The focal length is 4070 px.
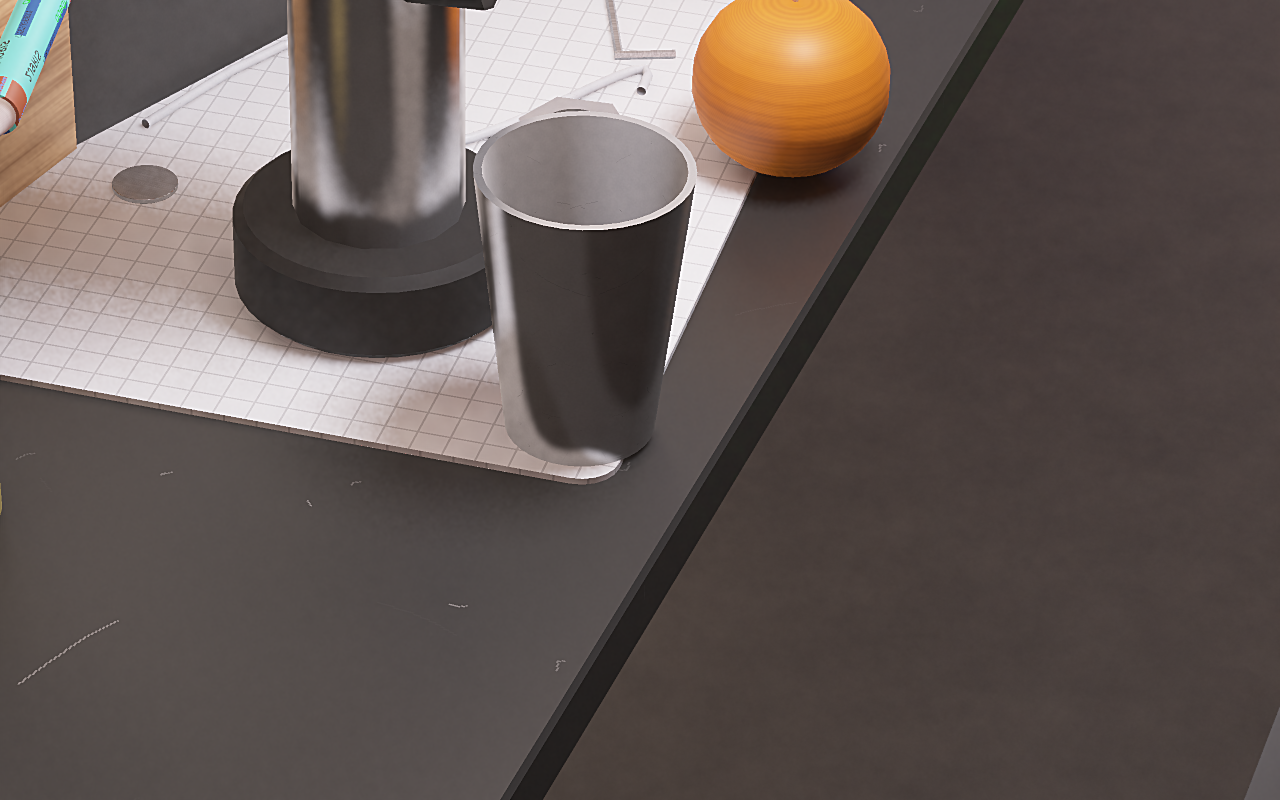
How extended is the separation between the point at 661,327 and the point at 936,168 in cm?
176.2

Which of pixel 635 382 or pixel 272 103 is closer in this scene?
pixel 635 382

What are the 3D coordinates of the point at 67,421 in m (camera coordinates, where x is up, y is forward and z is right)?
(-0.008, 1.442, -0.203)

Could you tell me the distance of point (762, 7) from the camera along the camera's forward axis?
1551 millimetres

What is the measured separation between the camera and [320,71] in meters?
1.433

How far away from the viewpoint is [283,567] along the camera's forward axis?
1376 millimetres

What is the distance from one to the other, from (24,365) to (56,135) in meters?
0.138

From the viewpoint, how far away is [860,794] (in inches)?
99.85

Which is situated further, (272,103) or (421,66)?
(272,103)

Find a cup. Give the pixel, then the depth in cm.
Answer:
(582, 280), 136.7 cm

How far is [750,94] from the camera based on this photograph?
1.540m

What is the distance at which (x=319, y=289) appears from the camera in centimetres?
145.6

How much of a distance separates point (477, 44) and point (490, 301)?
10.93 inches

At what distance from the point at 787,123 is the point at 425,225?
156 mm

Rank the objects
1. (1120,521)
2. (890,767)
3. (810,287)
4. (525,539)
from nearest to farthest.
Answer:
(525,539) < (810,287) < (890,767) < (1120,521)

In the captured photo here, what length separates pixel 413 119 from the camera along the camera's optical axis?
1.442 metres

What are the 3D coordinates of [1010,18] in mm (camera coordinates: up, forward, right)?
(163, 1740, 159)

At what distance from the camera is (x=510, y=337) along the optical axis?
1.399m
